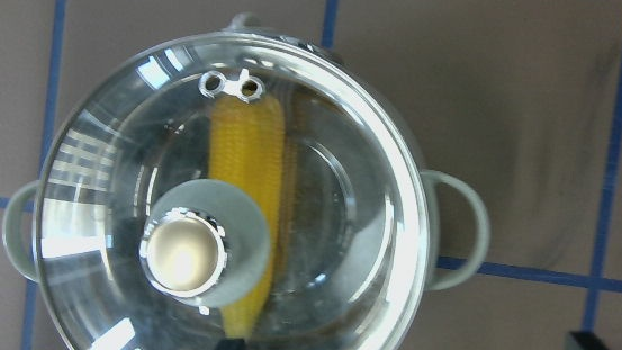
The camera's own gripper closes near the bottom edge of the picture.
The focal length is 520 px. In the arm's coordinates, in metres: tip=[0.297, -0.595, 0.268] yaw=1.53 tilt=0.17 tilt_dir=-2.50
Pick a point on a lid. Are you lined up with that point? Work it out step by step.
Lid: at (298, 169)
Spot straight below the gripper: (412, 263)
Offset right in the picture ≈ -0.072 m
Offset up in the picture ≈ 0.057 m
Picture right, in the arm's axes = (cos(yaw), sin(yaw)) = (cos(1.53), sin(1.53)) = (0.041, 0.999)
Picture up, in the arm's axes = (-sin(yaw), cos(yaw)) = (-0.999, 0.041)
Move = offset right × picture right + offset up × picture up = -0.072 × (0.041, 0.999) + 0.057 × (-0.999, 0.041) = (-0.060, -0.070) m
Goal = tip + move = (0.297, -0.595) + (-0.060, -0.070) = (0.237, -0.665) m
Distance to move = √((-0.060)² + (-0.070)²) = 0.092 m
Lined up (within 0.02 m)? 0.092 ≥ 0.02, so no
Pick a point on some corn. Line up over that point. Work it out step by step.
Corn: at (245, 131)
Spot straight below the gripper: (412, 263)
Offset right in the picture ≈ -0.103 m
Offset up in the picture ≈ 0.082 m
Picture right, in the arm's axes = (cos(yaw), sin(yaw)) = (cos(1.53), sin(1.53)) = (0.041, 0.999)
Picture up, in the arm's axes = (-sin(yaw), cos(yaw)) = (-0.999, 0.041)
Move = offset right × picture right + offset up × picture up = -0.103 × (0.041, 0.999) + 0.082 × (-0.999, 0.041) = (-0.086, -0.100) m
Goal = tip + move = (0.297, -0.595) + (-0.086, -0.100) = (0.211, -0.695) m
Distance to move = √((-0.086)² + (-0.100)²) = 0.132 m
Lined up to begin with (within 0.02 m)? 0.132 ≥ 0.02, so no
